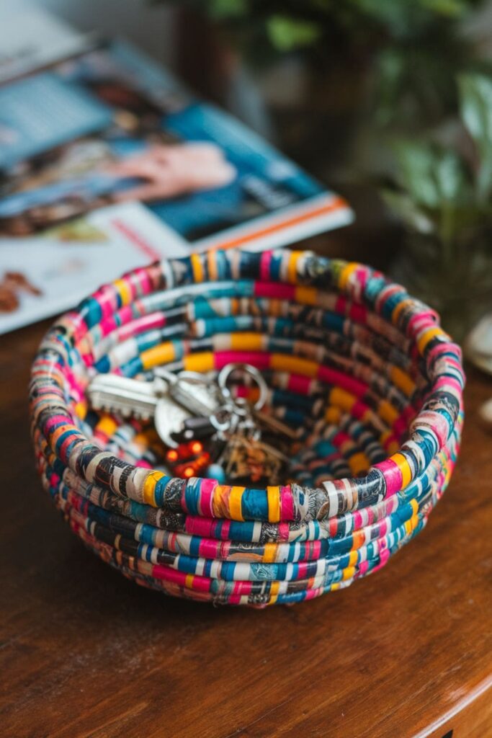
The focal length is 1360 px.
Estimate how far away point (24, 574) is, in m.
0.565
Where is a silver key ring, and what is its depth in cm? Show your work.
Pixel: (253, 375)
Opposite edges: (222, 367), (264, 404)
Apparent size = sqrt((264 - 222)^2 + (404 - 367)^2) = 56 px
Physical size ≈ 2.5 cm
Depth = focal length * physical size / apparent size = 1360 * 2.5 / 56 = 60.7 cm
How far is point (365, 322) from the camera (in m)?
0.583
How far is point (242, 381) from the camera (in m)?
0.620
